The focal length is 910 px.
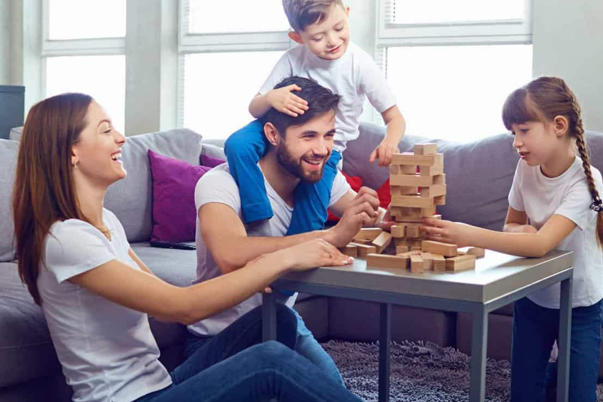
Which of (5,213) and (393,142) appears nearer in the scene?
(393,142)

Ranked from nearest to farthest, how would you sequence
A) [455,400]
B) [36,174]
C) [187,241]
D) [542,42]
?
1. [36,174]
2. [455,400]
3. [187,241]
4. [542,42]

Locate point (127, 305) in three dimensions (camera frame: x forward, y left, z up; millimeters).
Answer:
(1944, 371, -223)

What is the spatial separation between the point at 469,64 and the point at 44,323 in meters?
3.25

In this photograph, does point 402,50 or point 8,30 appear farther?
point 8,30

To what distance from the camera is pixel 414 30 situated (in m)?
5.11

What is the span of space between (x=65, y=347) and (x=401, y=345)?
170 centimetres

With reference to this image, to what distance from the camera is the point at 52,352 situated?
7.84ft

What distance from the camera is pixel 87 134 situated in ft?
6.66

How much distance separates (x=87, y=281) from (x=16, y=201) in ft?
0.82

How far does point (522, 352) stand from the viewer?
270cm

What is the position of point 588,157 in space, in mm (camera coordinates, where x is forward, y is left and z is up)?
(2482, -784, 120)

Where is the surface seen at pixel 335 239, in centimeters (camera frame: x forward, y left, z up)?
(216, -8, -9)

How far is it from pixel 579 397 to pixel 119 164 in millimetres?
1492

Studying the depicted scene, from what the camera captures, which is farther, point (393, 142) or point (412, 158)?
point (393, 142)

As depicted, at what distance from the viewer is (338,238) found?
2161mm

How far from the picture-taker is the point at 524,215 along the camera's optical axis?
2.73 m

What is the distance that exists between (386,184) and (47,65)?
408 centimetres

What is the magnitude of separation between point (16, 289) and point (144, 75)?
3711 mm

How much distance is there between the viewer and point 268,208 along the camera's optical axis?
224 cm

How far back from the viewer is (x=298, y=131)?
2.22 metres

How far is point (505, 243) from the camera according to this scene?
2.25 meters

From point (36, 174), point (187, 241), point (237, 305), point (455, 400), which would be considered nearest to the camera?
point (36, 174)
